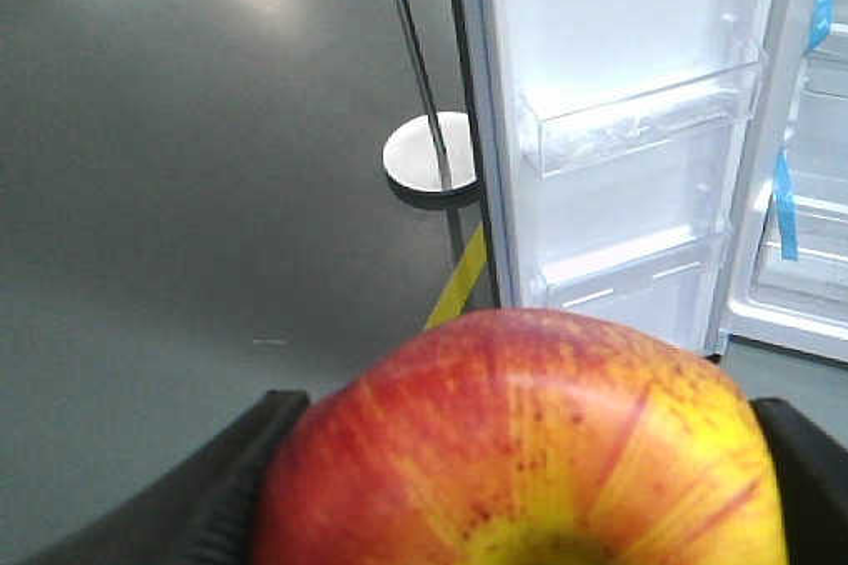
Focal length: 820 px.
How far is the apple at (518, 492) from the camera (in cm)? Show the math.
Real size ≈ 5.8 cm
Endpoints: (265, 492), (777, 492)
Size in pixels = 777 - 265 = 512 px
Distance = focal length · real size / size in pixels = 820 · 5.8 / 512 = 9.3 cm
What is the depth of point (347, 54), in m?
2.29
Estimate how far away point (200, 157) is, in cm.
203.2
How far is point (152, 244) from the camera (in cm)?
184.3
